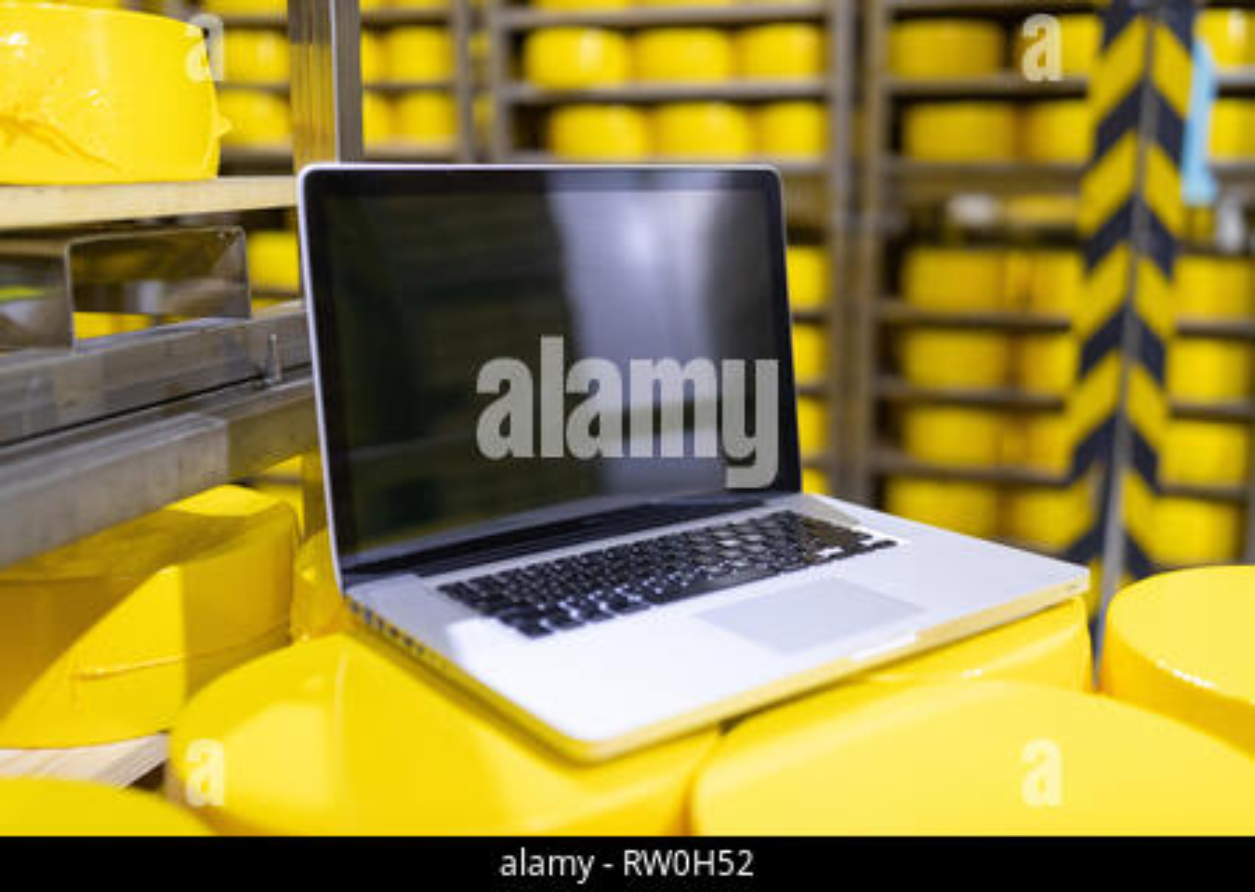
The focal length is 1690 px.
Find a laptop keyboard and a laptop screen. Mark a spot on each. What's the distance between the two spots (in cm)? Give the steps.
Laptop keyboard: pixel (659, 572), depth ≈ 100.0 cm
Laptop screen: pixel (542, 347), depth ≈ 106.7 cm
Offset across the image ≈ 15.5 cm
Depth offset = 106.7 - 100.0 = 6.7 cm
Distance = √(offset across the image² + depth offset²) = √(15.5² + 6.7²) = 16.9 cm
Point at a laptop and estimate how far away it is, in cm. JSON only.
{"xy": [601, 455], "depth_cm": 109.2}
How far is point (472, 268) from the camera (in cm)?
104.0
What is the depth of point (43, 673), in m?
0.973
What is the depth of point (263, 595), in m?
1.057
